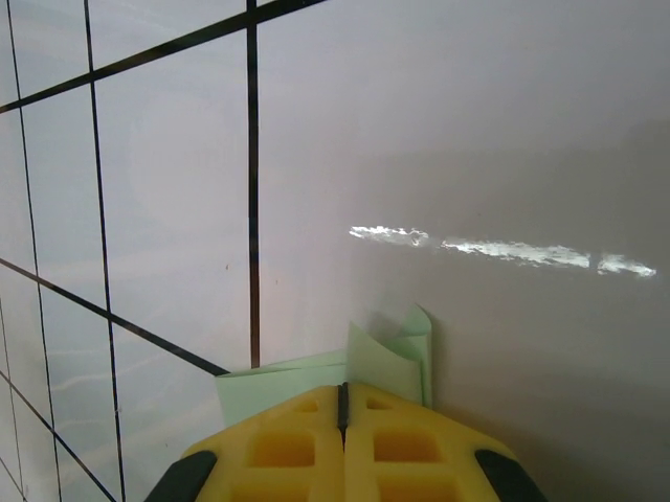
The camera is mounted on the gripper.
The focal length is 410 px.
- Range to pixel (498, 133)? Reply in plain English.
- I'd estimate 68 mm.
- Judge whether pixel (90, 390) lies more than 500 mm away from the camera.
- No.
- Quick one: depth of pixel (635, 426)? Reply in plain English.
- It's 61 mm away.
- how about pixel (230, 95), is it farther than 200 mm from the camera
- No.
